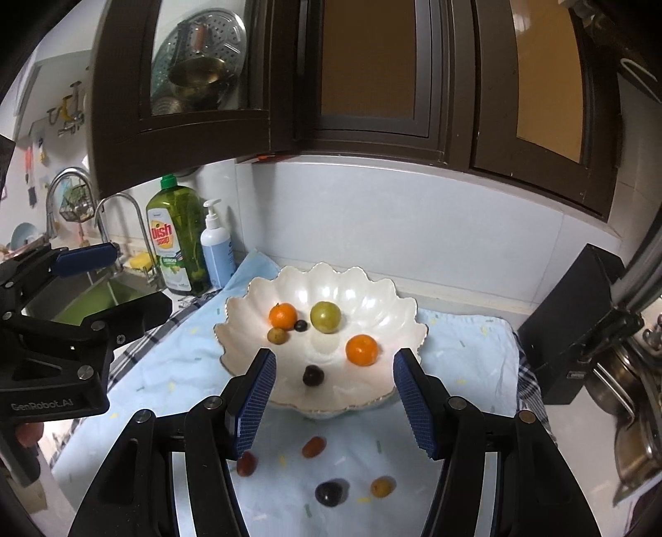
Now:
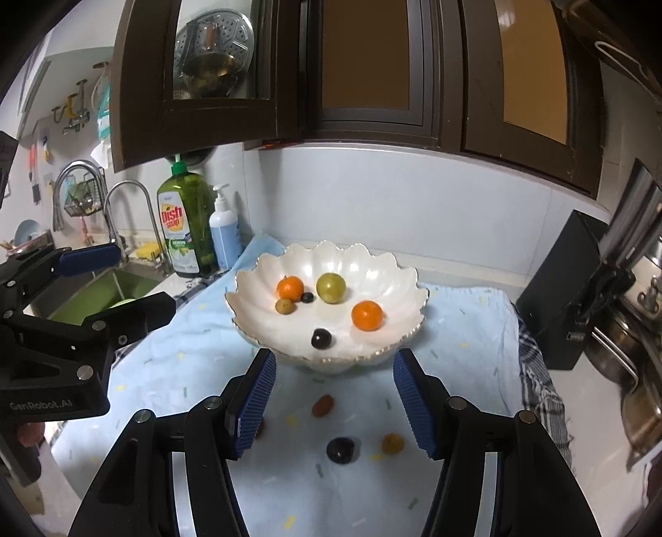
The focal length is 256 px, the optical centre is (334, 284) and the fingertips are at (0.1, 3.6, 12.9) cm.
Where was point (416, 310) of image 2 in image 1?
[413, 345]
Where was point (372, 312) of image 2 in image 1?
[367, 349]
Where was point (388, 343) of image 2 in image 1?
[382, 383]
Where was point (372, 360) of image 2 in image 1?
[364, 408]
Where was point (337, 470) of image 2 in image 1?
[325, 511]
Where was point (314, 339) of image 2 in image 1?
[306, 376]
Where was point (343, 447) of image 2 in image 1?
[331, 491]
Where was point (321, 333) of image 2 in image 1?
[313, 370]
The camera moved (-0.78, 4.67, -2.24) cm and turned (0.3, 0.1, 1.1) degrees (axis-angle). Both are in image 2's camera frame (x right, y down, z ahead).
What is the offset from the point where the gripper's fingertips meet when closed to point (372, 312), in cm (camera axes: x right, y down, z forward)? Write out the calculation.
Match in image 1: (367, 349)
Lens distortion: small
Corrected for the turn = (367, 349) rotated by (-0.3, -0.1, -1.1) degrees = (368, 350)
Shift in y = 350 − 312 = 38 px
Pixels from centre = 350 − 284 = 66 px
Depth = (focal length × move down − pixels from centre × move ahead) ÷ shift = (256 × 4.67 − 66 × (-2.24)) ÷ 38 = (1195.52 − (-147.84)) ÷ 38 = 1343.36 ÷ 38 = 35.4 cm
Right of the camera ≈ 5.3 cm
Down from the camera ≈ 4.1 cm
Offset = (right, down, depth) − fingertips = (5.3, 4.1, 35.4) − (0.1, 3.6, 12.9) = (5.2, 0.5, 22.5) cm
Would the fingertips close on that exact spot? no
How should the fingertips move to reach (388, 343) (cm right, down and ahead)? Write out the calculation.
Match in image 1: (382, 383)
Lens distortion: too large to triangulate
Depth by eye ≈ 31.9 cm
Right of the camera ≈ 6.9 cm
Down from the camera ≈ 7.7 cm
Offset = (right, down, depth) − fingertips = (6.9, 7.7, 31.9) − (0.1, 3.6, 12.9) = (6.8, 4.1, 19.0) cm
Would the fingertips close on that exact spot? no
